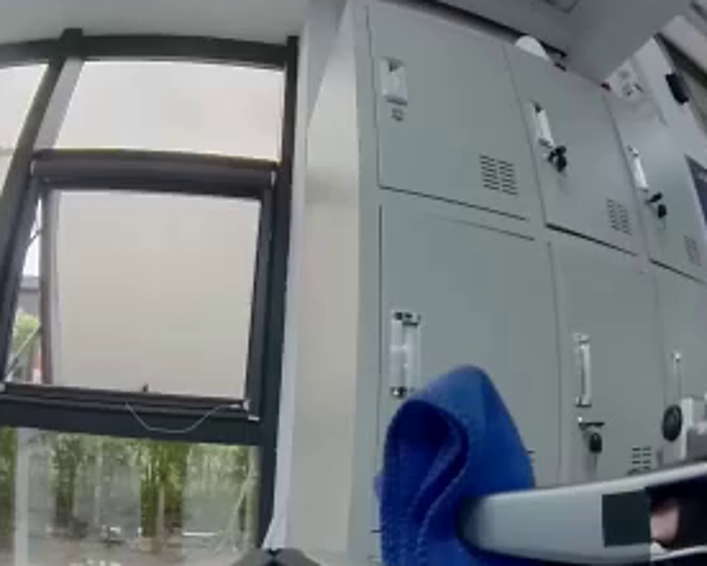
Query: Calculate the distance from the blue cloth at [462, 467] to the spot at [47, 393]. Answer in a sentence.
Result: Taking depth into account, the blue cloth at [462, 467] and the spot at [47, 393] are 46.3 inches apart.
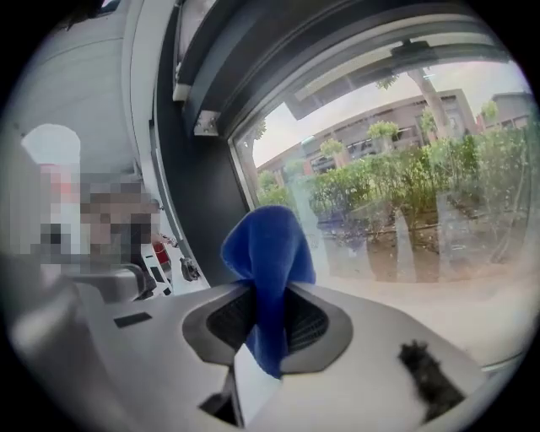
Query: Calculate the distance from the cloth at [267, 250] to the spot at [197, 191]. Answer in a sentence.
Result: Taking depth into account, the cloth at [267, 250] and the spot at [197, 191] are 5.7 inches apart.
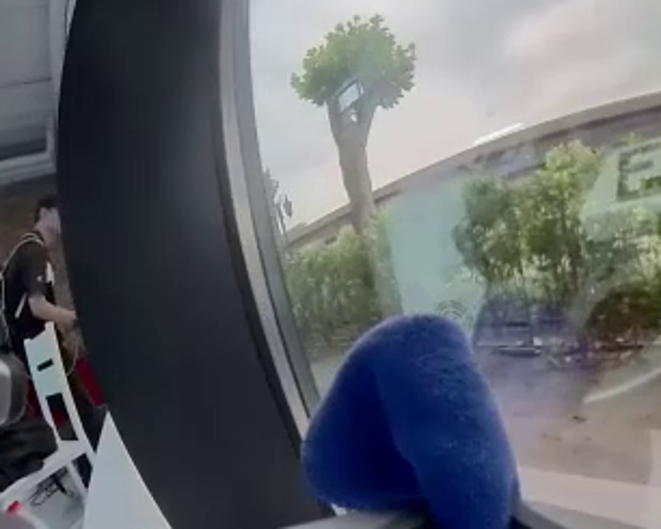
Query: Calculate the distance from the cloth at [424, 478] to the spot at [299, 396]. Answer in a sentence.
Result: Taking depth into account, the cloth at [424, 478] and the spot at [299, 396] are 7.9 inches apart.
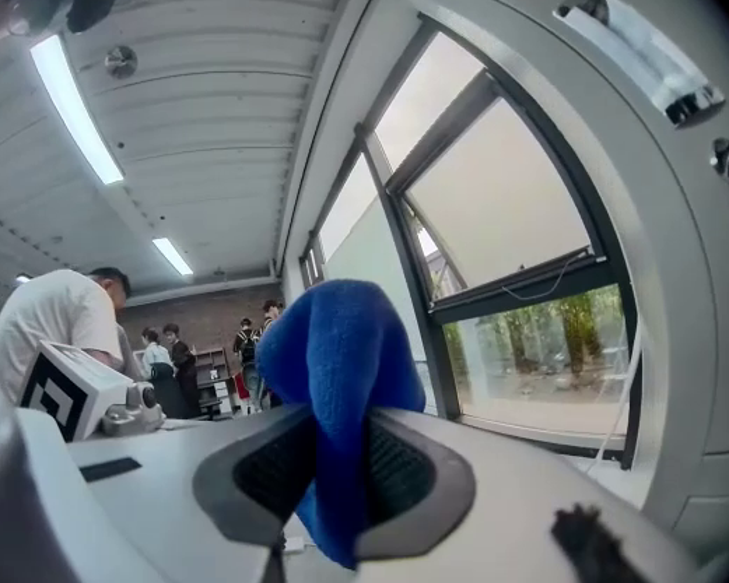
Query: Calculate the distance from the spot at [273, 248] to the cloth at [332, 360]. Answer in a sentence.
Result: Taking depth into account, the spot at [273, 248] and the cloth at [332, 360] are 148.5 inches apart.
